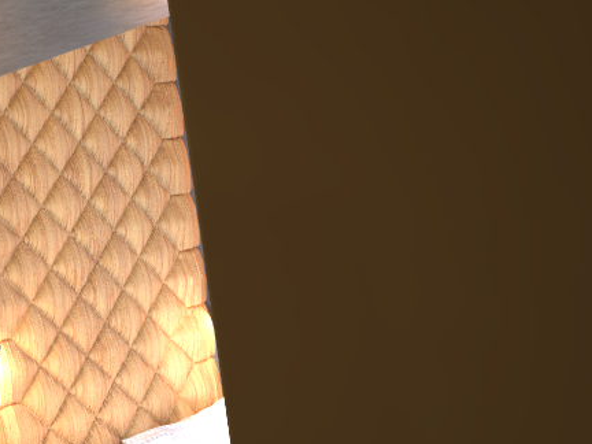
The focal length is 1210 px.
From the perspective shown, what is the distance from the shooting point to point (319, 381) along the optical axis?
1043mm

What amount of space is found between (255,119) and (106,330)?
16.0 feet

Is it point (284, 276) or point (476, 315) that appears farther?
point (284, 276)

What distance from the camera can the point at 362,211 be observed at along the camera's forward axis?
3.30 feet

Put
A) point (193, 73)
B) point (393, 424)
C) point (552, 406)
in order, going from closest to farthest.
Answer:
point (552, 406)
point (393, 424)
point (193, 73)

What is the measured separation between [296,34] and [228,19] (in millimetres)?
77

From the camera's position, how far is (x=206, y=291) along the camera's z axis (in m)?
6.41

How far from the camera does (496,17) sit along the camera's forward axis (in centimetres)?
92

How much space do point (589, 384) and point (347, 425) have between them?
22 centimetres

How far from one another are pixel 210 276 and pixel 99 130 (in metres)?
4.93

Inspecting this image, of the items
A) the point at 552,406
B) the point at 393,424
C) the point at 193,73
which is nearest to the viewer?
the point at 552,406

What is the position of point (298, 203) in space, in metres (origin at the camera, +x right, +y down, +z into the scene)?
(0.00, -0.02, 1.04)

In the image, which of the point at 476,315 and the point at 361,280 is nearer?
the point at 476,315

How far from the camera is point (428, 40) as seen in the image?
96cm

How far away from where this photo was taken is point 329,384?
1.04 metres

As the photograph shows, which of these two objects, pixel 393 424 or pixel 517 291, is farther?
pixel 393 424

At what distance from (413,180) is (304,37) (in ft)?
0.51

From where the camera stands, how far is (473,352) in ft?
3.12

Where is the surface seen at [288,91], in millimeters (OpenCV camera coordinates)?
(-7, -110, 1043)

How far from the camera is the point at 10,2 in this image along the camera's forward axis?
2.29 m

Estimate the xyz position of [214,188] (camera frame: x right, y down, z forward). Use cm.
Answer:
(-7, -3, 110)

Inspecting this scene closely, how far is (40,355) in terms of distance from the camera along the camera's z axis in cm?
548

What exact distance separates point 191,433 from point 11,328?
111 cm
